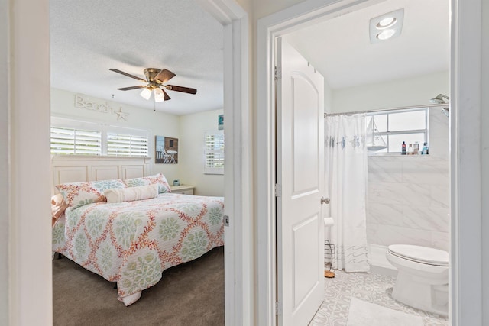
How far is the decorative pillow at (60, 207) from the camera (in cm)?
290.0
